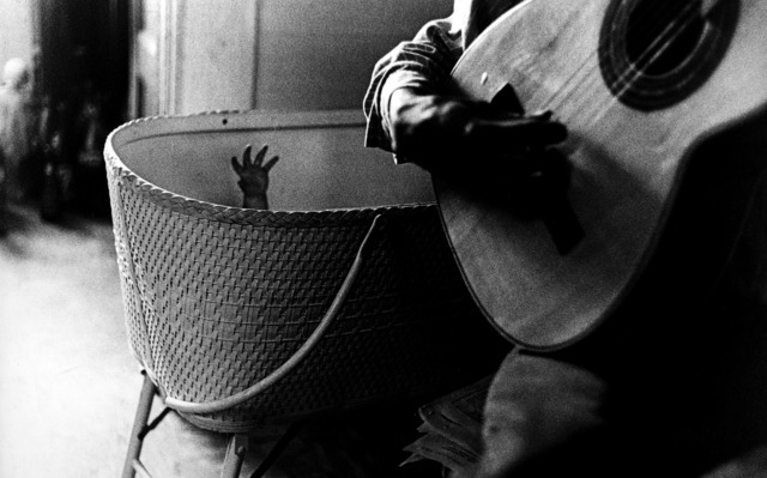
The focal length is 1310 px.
Question: How far into the scene is the wicker bassinet, counting from the camera (m)? Reply in plain English.
Answer: In camera coordinates, the wicker bassinet has a depth of 2.06 meters.

